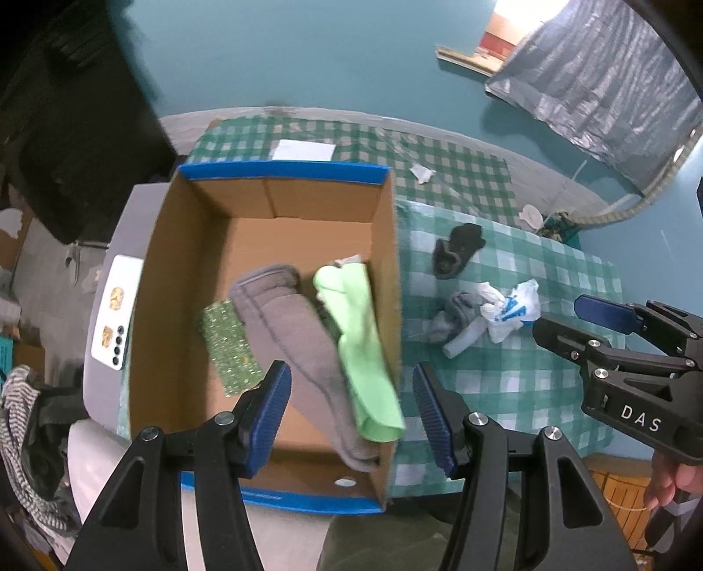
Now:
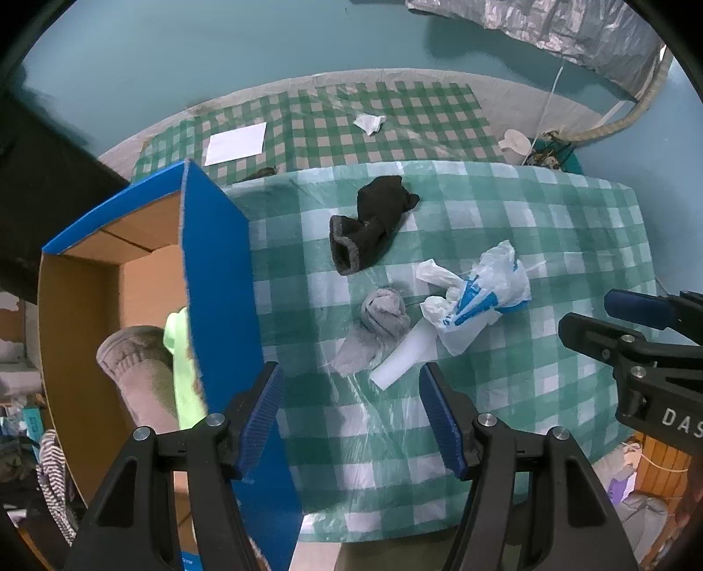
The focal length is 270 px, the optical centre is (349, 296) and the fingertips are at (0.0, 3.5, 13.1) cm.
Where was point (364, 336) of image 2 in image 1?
[448, 318]
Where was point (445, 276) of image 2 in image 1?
[494, 293]
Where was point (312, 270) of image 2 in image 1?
[414, 270]
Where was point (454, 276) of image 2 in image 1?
[499, 294]
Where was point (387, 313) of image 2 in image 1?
[467, 305]
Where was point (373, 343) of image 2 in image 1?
[453, 323]
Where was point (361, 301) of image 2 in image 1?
[446, 296]
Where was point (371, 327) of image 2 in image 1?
[454, 312]
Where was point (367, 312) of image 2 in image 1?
[453, 302]
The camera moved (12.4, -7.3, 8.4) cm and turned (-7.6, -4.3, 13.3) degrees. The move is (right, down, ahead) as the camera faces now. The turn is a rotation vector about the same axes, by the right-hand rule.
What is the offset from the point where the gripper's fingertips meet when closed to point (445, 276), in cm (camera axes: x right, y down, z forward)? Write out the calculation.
Match in image 1: (494, 293)
Lens distortion: too large to triangulate
Depth ≈ 21.1 cm
Right of the camera ≈ 7.8 cm
Down from the camera ≈ -1.6 cm
From the fingertips = (right, down, depth) - fingertips = (7.8, -1.6, 21.1) - (0.0, 3.5, 13.1) = (7.8, -5.1, 8.0) cm
Between the fingers? no
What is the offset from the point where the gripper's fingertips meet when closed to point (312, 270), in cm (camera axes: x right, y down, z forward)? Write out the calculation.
Match in image 1: (414, 270)
Lens distortion: small
Corrected for the turn = (414, 270) rotated by (7.6, 4.3, -13.3) degrees = (425, 215)
Parallax in x = 425 - 312 = 113 px
Pixels from centre = 425 - 349 = 76 px
Depth = (focal length × move right - pixels from centre × move ahead) / parallax = (270 × 12.4 - 76 × 8.4) / 113 = (3348 - 638.4) / 113 = 2709.6 / 113 = 24.0 cm
Right of the camera = (x - centre x) × depth / focal length = (312 - 349) × 24.0 / 270 = -3.3 cm
Down from the camera = (y - centre y) × depth / focal length = (270 - 296) × 24.0 / 270 = -2.3 cm
From the fingertips = (right, down, depth) - fingertips = (-3.3, -2.3, 24.0) - (0.0, 3.5, 13.1) = (-3.3, -5.8, 10.9) cm
Between the fingers? no
